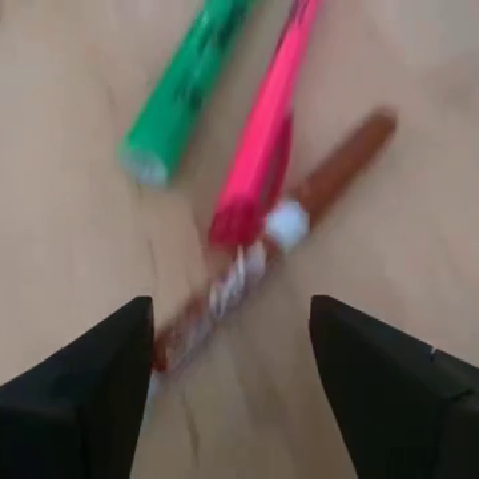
In the direction the gripper is pointing, how far off is the pink marker located at x=266, y=127, in millimetres? Roughly is fine. Tell me briefly.
About 35mm, forward only.

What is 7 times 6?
42

Ignoring left-right and up-down, how far ahead of the fingers along the gripper's pointing direction is the green marker located at x=186, y=85, in millimetres? Roughly is fine. Tell me briefly.
52mm along the approach axis.

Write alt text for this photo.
A blurry close-up of green, pink and brown pen-like objects on a pale wooden surface, with black gripper fingers below.

Depth reading at the brown marker located at x=280, y=232, in millimetres? Roughly is fine. Tell me briefly.
The camera is 121mm from the brown marker located at x=280, y=232.

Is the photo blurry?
Yes, it's blurry.

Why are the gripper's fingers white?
They aren't; they're black.

